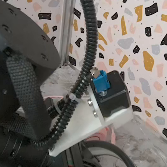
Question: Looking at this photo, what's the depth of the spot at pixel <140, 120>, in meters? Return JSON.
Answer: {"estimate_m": 0.720}

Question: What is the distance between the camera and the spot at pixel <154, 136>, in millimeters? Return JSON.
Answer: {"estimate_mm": 653}

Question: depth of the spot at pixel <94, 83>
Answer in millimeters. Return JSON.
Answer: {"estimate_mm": 196}

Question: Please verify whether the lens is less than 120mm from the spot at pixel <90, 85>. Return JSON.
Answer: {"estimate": false}

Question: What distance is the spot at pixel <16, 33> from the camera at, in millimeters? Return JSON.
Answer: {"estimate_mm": 144}

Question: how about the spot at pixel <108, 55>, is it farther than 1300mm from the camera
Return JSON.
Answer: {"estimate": false}

